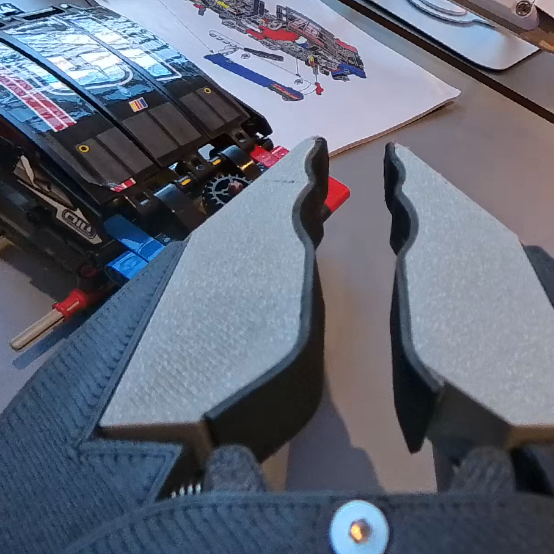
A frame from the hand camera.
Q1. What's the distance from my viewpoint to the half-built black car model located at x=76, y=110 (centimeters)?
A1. 16.7 cm

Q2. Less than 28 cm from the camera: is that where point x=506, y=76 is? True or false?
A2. false

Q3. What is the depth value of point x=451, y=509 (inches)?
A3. 2.1 in

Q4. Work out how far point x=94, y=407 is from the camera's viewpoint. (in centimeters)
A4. 7.4 cm

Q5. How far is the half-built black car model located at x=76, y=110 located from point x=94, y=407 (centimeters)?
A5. 12.5 cm

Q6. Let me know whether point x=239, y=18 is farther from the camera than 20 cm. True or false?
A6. true

